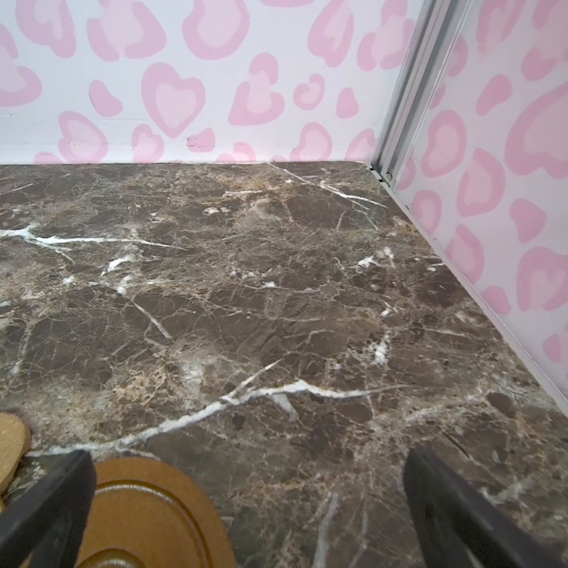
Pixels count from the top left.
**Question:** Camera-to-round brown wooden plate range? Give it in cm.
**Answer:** 14.8

